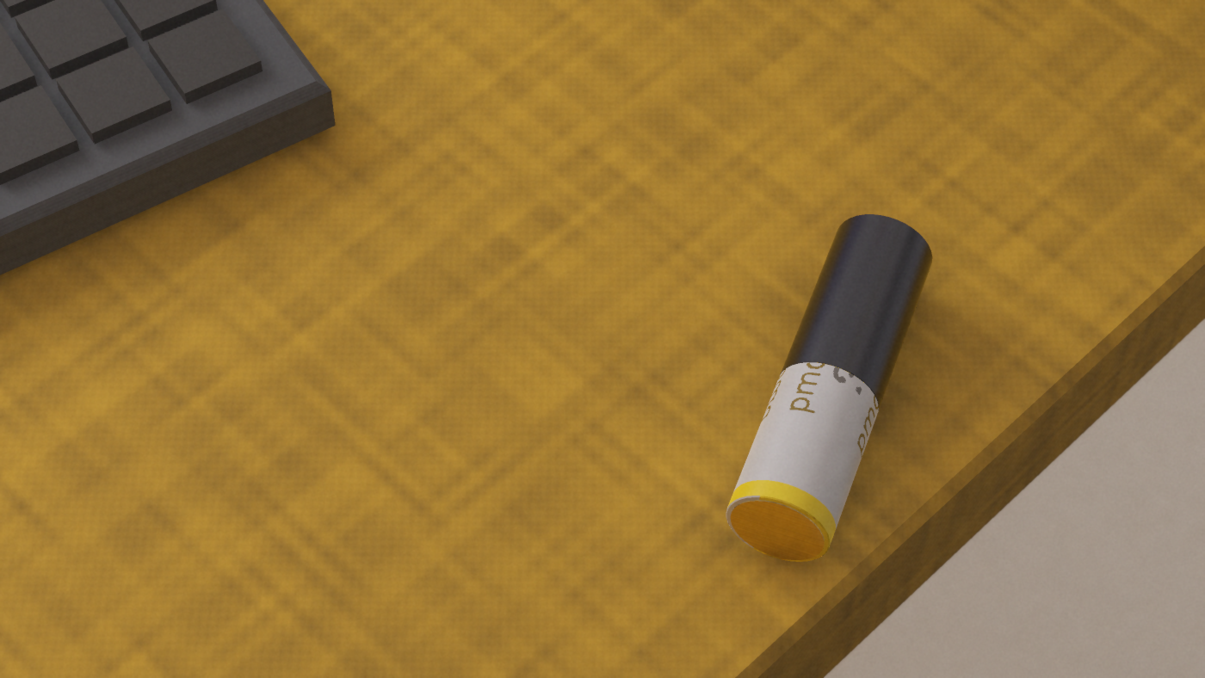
**Question:** In this picture, how far from the camera is the battery at <830, 390>? Tell me briefly.
**Answer:** It's roughly 15.9 inches from the lens.

**Question:** In this picture, how far from the camera is the spot at pixel <824, 466>? Tell me briefly.
**Answer:** It's roughly 15.6 inches from the lens.

**Question:** In this picture, how far from the camera is the spot at pixel <839, 499>? Tell me briefly.
**Answer:** It's roughly 15.6 inches from the lens.

**Question:** In this picture, how far from the camera is the spot at pixel <366, 490>? Tell me briefly.
**Answer:** It's roughly 16.2 inches from the lens.

**Question:** In this picture, how far from the camera is the spot at pixel <418, 486>? Tell me briefly.
**Answer:** It's roughly 16.2 inches from the lens.

